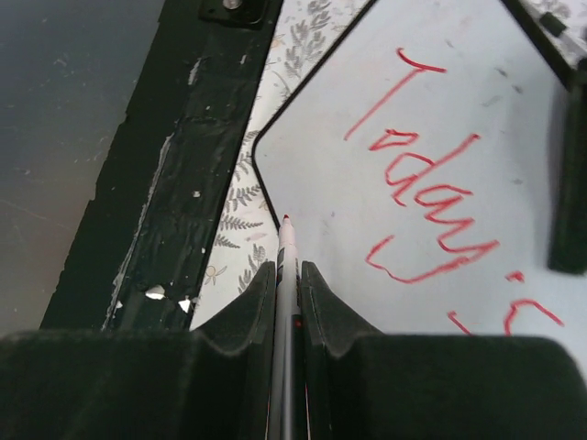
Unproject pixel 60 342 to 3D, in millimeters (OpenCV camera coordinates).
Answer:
(-22, 11, 34)

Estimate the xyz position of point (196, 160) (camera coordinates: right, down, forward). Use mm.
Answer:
(-89, -58, 331)

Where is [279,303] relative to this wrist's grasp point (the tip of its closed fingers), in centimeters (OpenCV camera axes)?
(-0.4, 0.8, -2.8)

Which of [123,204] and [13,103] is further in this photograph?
[13,103]

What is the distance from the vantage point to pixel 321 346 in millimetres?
65

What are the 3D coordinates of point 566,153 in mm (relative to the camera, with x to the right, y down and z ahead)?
(113, -29, 148)

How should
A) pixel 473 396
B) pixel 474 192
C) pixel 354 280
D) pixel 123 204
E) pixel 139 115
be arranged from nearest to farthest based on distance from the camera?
pixel 473 396, pixel 474 192, pixel 354 280, pixel 123 204, pixel 139 115

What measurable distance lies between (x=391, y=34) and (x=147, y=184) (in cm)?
23.3

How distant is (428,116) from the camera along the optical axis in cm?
20.1

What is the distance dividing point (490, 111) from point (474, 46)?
0.035 meters

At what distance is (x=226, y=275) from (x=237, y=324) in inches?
8.60

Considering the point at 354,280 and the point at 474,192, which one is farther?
the point at 354,280

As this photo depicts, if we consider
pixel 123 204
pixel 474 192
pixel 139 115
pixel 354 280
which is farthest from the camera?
pixel 139 115

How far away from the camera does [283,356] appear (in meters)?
0.102

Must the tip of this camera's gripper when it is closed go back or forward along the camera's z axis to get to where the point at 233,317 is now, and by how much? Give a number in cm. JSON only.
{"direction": "back", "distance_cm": 6.2}

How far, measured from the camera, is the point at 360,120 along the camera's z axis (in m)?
0.234

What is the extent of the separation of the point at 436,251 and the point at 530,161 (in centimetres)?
6.4

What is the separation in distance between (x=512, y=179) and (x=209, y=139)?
0.832ft

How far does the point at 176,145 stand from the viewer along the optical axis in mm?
337

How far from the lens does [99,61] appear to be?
370mm

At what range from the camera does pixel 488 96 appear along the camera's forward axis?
0.585ft

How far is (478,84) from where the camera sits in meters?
0.182

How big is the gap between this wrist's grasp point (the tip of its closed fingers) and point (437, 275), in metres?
0.095

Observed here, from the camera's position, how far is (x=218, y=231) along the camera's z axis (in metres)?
0.307

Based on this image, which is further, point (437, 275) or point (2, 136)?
point (2, 136)

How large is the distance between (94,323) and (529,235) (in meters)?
0.309

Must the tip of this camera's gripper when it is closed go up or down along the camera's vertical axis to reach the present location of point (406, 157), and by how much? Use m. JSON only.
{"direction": "up", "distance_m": 0.058}
